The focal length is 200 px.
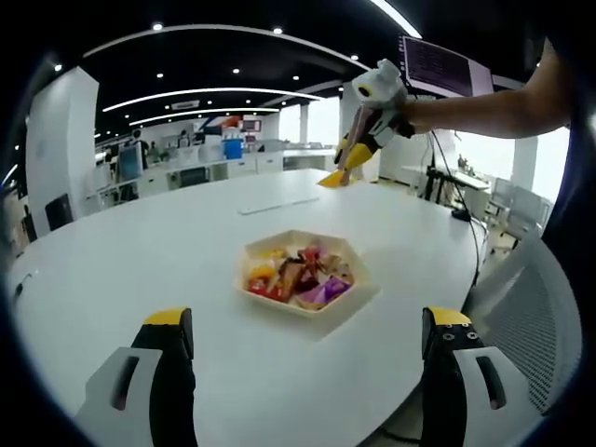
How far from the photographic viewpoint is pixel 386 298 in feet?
0.894

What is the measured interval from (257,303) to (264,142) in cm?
402.6

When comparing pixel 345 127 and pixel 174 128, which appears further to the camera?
pixel 174 128

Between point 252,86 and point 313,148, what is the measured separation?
8.851 feet

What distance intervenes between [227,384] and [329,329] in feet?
0.466

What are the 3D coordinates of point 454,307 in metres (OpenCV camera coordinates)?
(0.242, 0.132, 0.231)

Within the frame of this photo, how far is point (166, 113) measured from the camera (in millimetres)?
4552

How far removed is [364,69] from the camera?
3285 millimetres

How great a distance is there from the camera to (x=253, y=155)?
9.206 ft

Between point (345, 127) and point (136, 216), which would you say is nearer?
point (136, 216)

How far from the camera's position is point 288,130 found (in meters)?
5.828

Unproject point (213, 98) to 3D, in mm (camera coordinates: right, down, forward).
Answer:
(-2917, -4069, 4778)

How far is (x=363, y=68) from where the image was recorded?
3095 mm

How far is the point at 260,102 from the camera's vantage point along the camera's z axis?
19.024ft

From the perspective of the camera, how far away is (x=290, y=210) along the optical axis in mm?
610

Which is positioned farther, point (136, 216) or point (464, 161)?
point (464, 161)

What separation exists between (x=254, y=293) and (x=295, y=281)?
0.062 m
